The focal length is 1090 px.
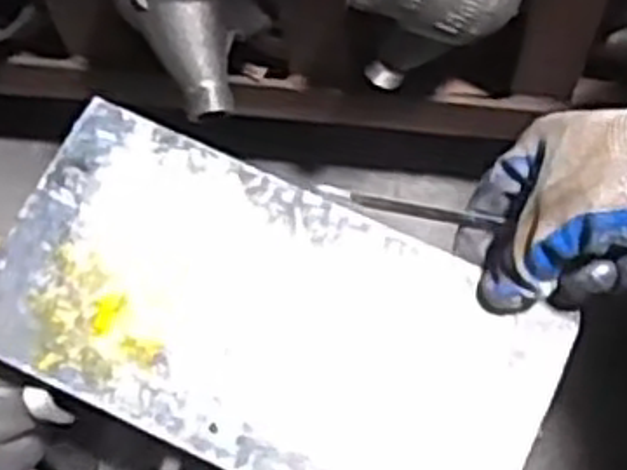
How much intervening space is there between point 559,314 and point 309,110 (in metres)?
0.30

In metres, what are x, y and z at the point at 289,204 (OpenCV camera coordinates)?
(-0.010, -0.014, 0.481)

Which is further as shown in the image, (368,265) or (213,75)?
(213,75)

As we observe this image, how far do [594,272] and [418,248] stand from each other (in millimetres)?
80

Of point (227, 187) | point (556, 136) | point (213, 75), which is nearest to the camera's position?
point (556, 136)

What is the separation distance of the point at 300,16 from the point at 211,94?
0.08m

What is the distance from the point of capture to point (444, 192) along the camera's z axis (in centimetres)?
81.7

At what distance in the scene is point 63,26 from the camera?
0.67 metres

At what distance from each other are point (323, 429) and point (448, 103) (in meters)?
0.30

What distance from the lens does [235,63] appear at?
686 mm

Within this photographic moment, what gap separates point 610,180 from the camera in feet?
1.33

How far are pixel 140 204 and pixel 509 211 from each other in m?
0.16

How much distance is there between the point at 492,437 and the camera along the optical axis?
44.9 cm

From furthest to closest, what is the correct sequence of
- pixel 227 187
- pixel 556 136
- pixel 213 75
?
pixel 213 75
pixel 227 187
pixel 556 136

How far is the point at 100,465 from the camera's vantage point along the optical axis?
20.82 inches

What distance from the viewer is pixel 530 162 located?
452 mm

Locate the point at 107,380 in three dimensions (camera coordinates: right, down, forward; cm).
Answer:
(-8.3, 5.8, 46.0)

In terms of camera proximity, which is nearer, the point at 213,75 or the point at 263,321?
the point at 263,321

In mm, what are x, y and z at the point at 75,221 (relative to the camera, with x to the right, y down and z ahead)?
(-103, -6, 486)

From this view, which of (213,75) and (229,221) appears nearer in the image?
(229,221)

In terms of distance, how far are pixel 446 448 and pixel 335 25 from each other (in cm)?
27.2

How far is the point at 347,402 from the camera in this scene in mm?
456

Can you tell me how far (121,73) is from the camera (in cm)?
70.1
